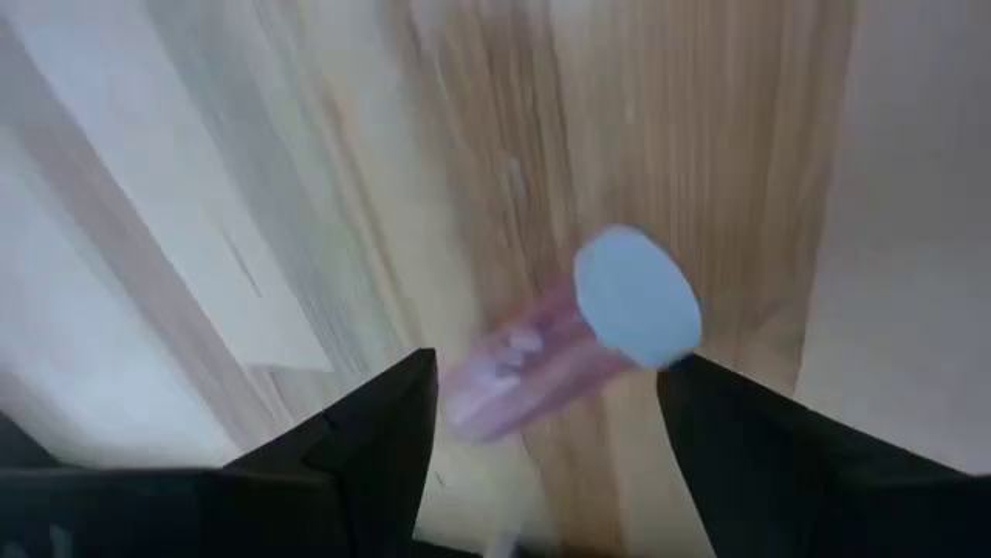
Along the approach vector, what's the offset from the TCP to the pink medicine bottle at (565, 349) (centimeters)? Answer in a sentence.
The approach-axis offset between the TCP and the pink medicine bottle at (565, 349) is 1.3 centimeters.
